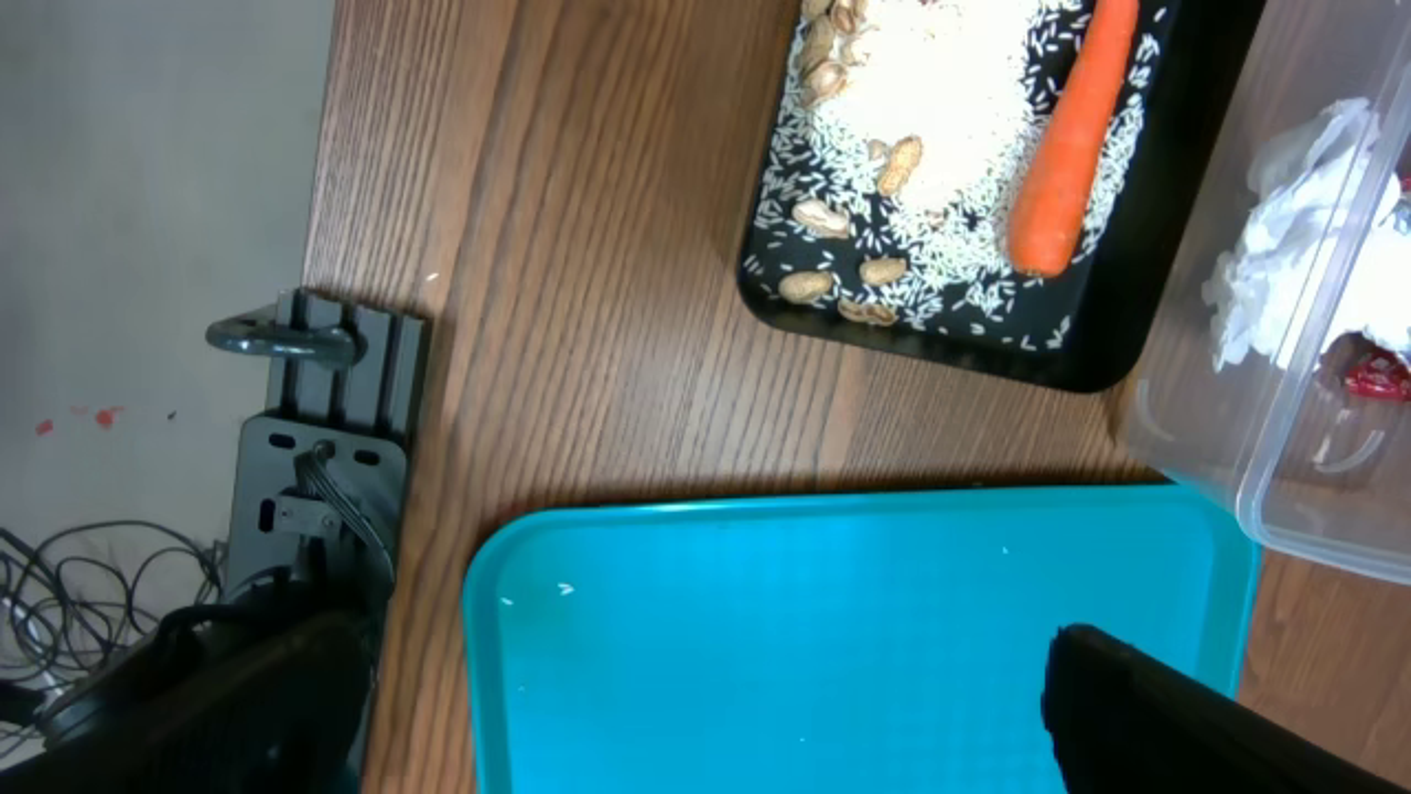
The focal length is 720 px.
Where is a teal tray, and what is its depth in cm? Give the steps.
Pixel: (777, 647)
Edges: (471, 655), (1245, 634)
Apparent size = √((1245 - 471)² + (655 - 634)²) = 774 px
Actual size ≈ 41.5 cm
Depth = focal length · actual size / apparent size = 720 · 41.5 / 774 = 38.6 cm
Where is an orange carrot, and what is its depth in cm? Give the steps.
Pixel: (1050, 208)
Edges: (1049, 128), (1104, 143)
Apparent size = √((1104 - 1049)² + (143 - 128)²) = 57 px
Actual size ≈ 2.5 cm
Depth = focal length · actual size / apparent size = 720 · 2.5 / 57 = 31.6 cm
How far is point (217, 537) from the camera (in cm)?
115.0
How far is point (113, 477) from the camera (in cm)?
111.9
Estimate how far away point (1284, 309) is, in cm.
29.1
